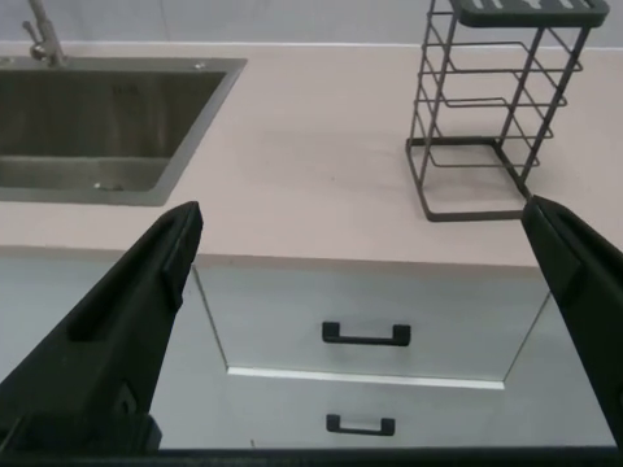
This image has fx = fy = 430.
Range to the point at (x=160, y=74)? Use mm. 751
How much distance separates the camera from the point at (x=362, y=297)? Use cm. 44.4
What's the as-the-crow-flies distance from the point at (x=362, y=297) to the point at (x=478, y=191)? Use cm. 17.6
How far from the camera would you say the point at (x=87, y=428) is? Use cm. 6.9
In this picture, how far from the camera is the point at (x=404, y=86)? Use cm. 68.8
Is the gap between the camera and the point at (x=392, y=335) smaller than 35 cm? Nope
